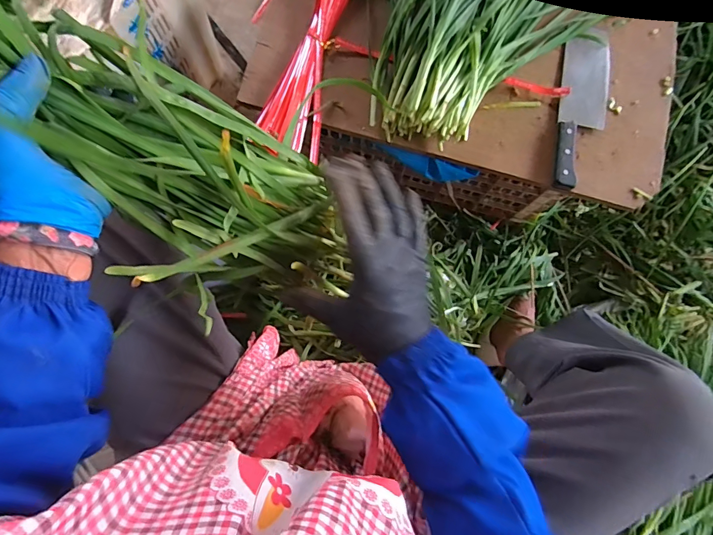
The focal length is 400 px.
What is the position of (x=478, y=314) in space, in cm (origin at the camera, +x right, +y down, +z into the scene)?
(21.3, 8.2, 70.2)

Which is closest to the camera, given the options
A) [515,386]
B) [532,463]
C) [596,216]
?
[532,463]

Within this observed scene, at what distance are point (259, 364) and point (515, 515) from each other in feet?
0.990

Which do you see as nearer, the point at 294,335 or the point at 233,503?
the point at 233,503

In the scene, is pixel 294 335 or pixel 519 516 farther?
pixel 294 335

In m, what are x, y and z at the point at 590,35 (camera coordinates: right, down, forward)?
(0.349, -0.346, 0.600)

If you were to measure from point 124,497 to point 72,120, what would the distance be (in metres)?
0.250

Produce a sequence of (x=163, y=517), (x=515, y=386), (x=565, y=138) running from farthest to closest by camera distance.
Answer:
(x=515, y=386) > (x=565, y=138) > (x=163, y=517)

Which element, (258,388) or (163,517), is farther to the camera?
(258,388)

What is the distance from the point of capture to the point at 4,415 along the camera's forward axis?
24.5 cm

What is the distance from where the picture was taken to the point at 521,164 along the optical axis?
0.559 metres

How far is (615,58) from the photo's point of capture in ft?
1.943

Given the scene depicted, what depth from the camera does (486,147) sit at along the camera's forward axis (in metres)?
0.565

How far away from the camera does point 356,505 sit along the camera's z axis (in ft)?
0.766

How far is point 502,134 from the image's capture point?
0.569m

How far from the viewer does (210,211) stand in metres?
0.322

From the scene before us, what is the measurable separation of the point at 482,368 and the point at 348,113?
40.2cm

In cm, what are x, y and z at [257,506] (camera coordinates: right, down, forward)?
(-6.1, 14.7, 24.8)

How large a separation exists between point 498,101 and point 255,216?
43.7 centimetres

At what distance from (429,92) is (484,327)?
43.4 cm

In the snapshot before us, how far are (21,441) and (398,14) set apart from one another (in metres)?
0.605

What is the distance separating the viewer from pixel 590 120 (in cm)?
56.7

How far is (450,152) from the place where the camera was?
22.21 inches
